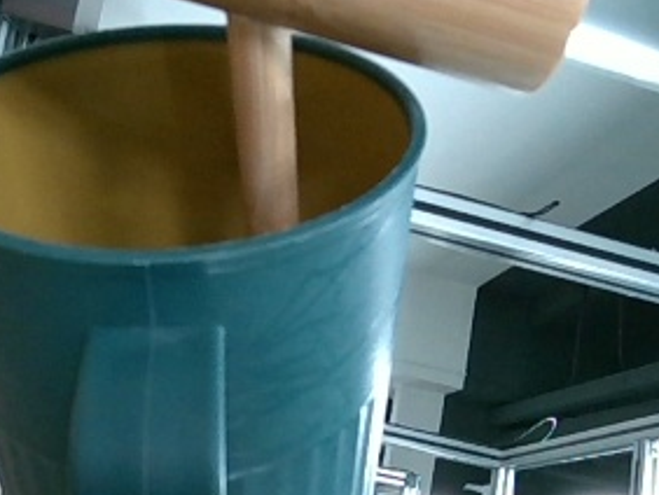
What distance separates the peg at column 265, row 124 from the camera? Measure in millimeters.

148

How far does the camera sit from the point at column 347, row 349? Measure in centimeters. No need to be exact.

13

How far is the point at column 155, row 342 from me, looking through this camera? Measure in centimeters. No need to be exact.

11

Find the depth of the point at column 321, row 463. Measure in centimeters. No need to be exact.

13

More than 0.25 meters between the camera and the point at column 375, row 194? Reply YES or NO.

NO

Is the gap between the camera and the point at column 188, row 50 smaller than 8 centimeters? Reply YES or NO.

NO

